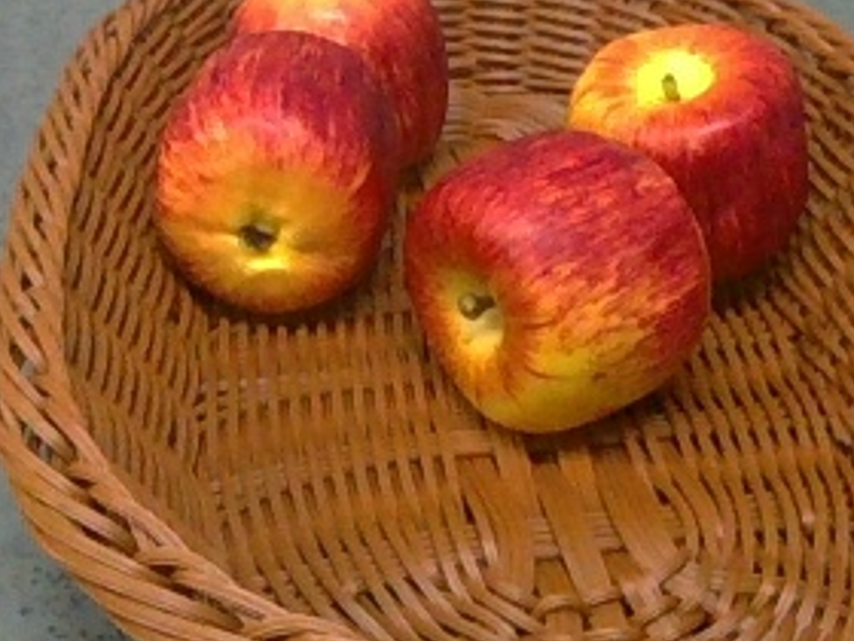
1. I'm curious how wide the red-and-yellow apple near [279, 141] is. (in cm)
6.1 centimeters
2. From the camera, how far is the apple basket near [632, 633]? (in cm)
24.4 centimeters
